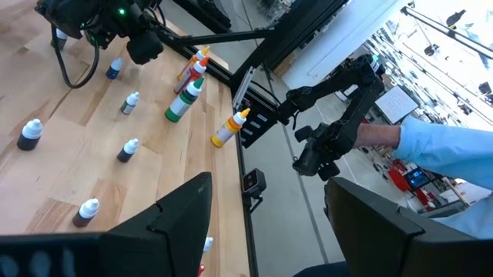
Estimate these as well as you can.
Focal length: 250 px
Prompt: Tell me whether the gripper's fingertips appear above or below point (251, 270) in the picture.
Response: above

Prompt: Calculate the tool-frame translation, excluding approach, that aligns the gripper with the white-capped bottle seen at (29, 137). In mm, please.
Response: left: 268 millimetres, then down: 40 millimetres

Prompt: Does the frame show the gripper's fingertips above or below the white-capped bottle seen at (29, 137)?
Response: below

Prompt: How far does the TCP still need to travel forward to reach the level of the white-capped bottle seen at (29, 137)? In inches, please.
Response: 7.0 inches

